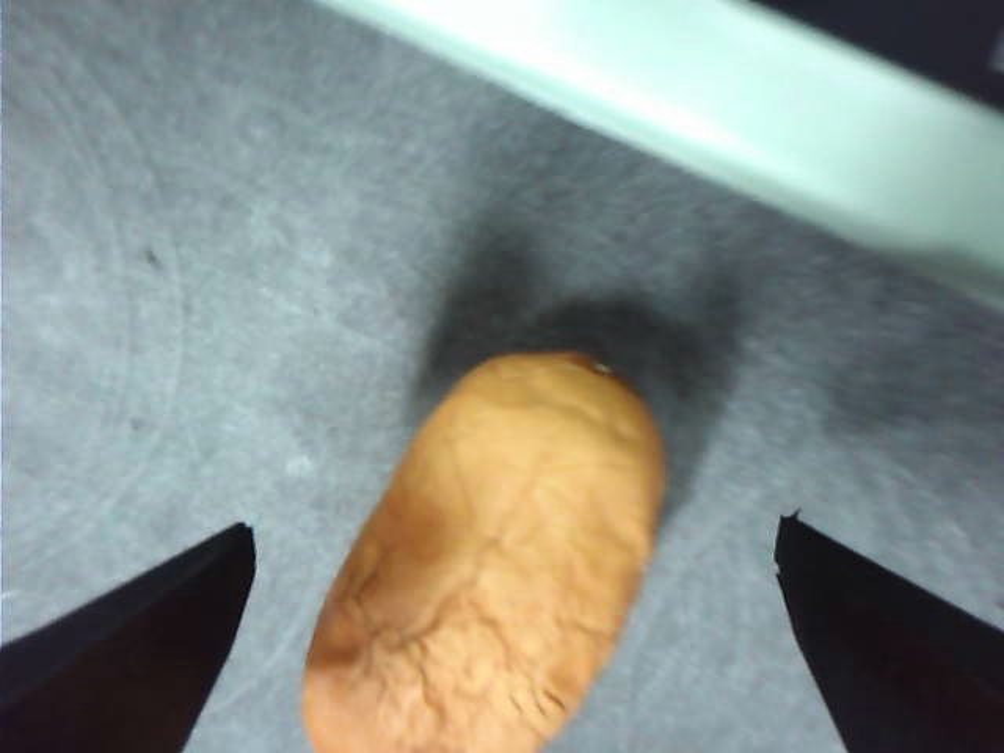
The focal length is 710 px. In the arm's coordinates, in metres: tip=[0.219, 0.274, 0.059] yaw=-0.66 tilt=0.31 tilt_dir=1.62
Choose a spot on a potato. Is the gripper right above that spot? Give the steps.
Potato: at (493, 557)
Where the gripper would land: (520, 544)
Error right in the image ≈ -0.003 m
Error up in the image ≈ 0.002 m
Image right, in the arm's axes = (cos(yaw), sin(yaw)) = (cos(-0.66), sin(-0.66)) = (0.790, -0.613)
Image up, in the arm's axes = (-sin(yaw), cos(yaw)) = (0.613, 0.790)
Move = error right · image right + error up · image up = -0.003 · (0.790, -0.613) + 0.002 · (0.613, 0.790) = (-0.001, 0.003) m
Goal = tip + move = (0.219, 0.274) + (-0.001, 0.003) = (0.218, 0.277) m
Length of the move = √((-0.001)² + 0.003²) = 0.003 m
Lined up (within 0.02 m)? 0.003 < 0.02, so yes
